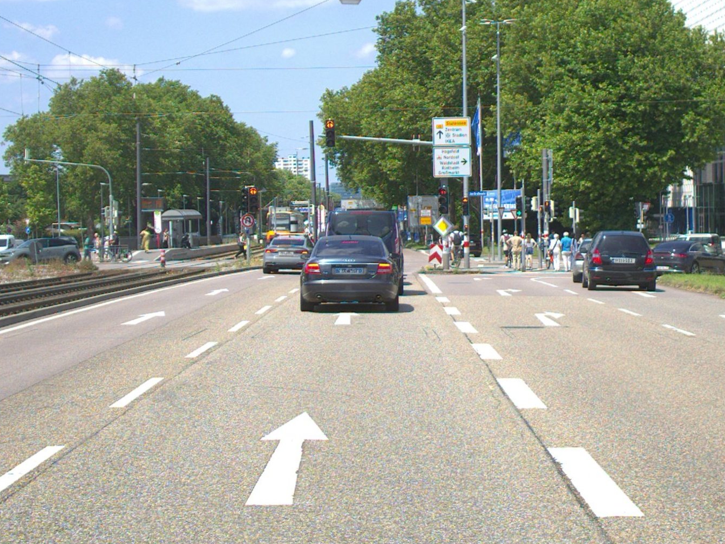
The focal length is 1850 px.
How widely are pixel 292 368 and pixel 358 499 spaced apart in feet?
31.9

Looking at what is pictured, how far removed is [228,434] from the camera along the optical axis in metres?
13.7

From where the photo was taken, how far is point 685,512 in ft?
32.4

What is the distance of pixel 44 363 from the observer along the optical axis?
68.8 feet

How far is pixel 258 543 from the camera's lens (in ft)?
29.3

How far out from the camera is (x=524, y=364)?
811 inches

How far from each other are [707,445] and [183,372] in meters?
7.57

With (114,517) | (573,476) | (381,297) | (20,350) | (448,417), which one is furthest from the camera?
(381,297)

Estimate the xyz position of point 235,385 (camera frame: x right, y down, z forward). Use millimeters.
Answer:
(-1224, 1082, 17803)

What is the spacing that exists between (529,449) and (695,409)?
3.50 meters

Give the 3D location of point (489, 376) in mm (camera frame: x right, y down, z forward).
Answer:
(1282, 1045, 18677)

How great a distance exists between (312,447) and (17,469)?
212 centimetres

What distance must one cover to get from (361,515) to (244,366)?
413 inches

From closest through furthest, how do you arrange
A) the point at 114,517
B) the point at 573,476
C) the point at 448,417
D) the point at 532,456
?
the point at 114,517 < the point at 573,476 < the point at 532,456 < the point at 448,417

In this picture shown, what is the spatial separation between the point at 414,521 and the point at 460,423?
4.85 m

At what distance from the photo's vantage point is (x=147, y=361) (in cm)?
2092

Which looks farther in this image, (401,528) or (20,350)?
(20,350)

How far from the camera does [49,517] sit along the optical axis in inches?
384

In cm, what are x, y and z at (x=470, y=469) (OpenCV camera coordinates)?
(68, 123, 1161)

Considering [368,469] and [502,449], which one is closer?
[368,469]

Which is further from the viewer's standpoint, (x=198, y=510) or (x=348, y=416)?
(x=348, y=416)

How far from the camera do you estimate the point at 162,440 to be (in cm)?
1328

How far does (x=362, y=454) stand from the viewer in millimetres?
12449
